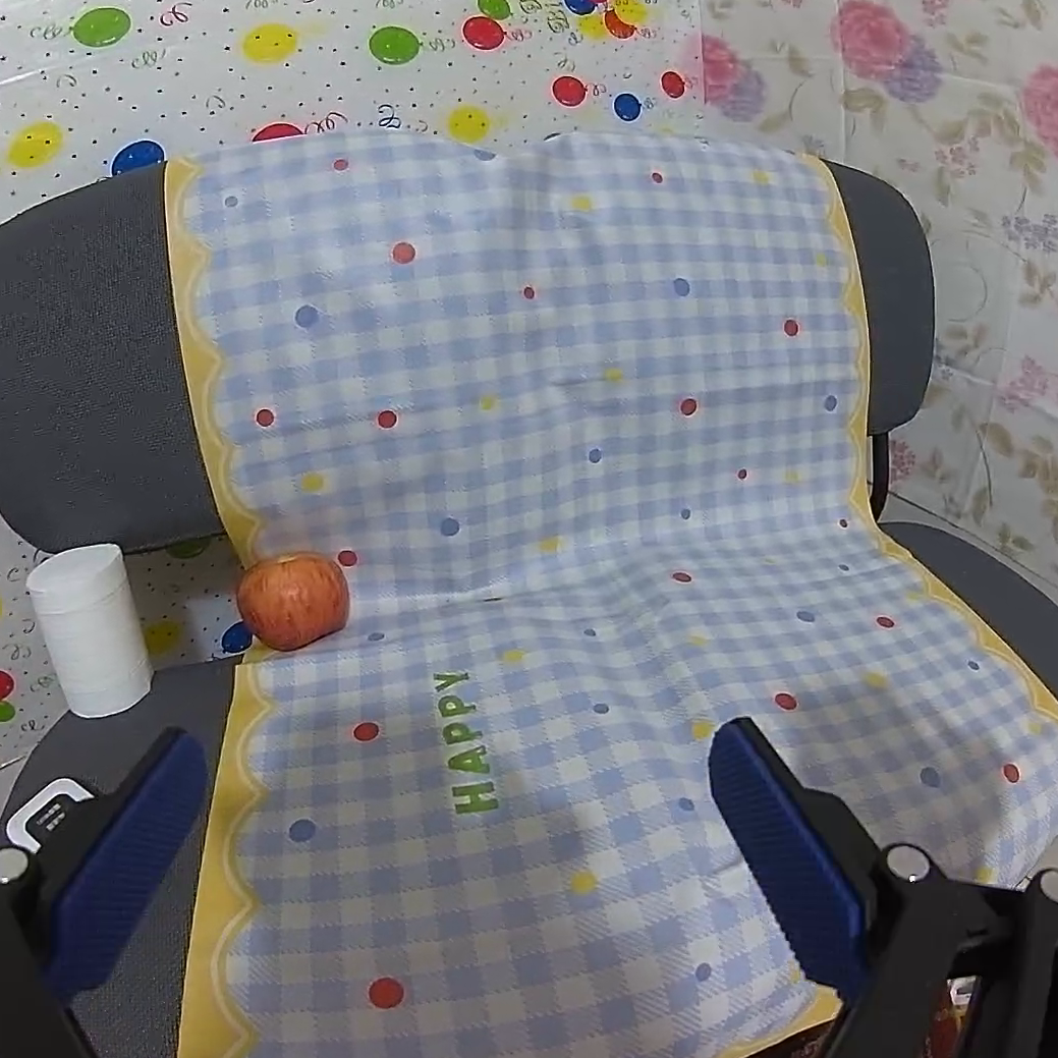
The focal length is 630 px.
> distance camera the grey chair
about 356 mm
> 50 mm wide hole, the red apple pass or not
nope
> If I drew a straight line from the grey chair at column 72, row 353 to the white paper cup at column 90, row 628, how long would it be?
about 188 mm
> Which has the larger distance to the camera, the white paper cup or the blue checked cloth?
the blue checked cloth
